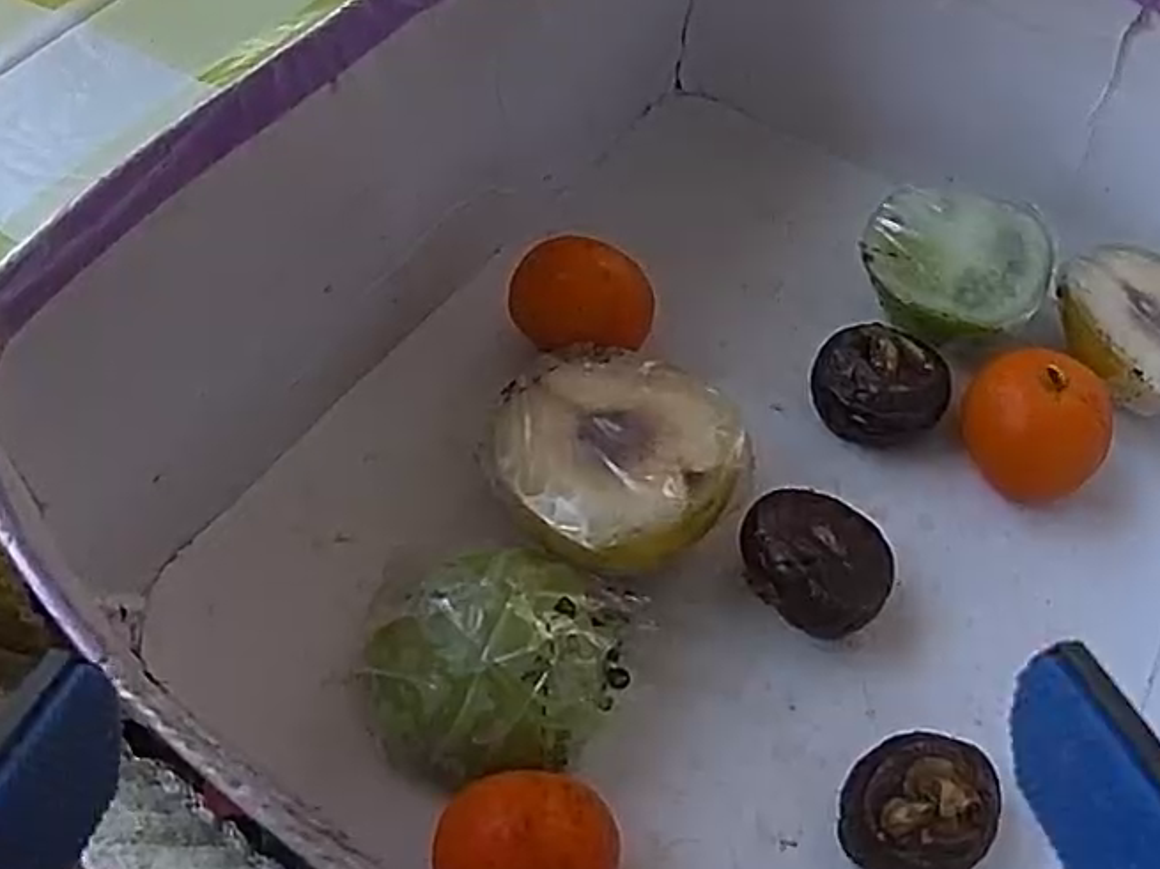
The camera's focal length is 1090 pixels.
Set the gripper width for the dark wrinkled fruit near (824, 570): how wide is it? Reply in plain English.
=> 4 centimeters
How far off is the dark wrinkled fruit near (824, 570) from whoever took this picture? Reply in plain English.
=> 25 centimeters from the camera.
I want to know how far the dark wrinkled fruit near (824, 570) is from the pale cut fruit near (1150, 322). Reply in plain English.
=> Roughly 16 centimeters in a straight line.
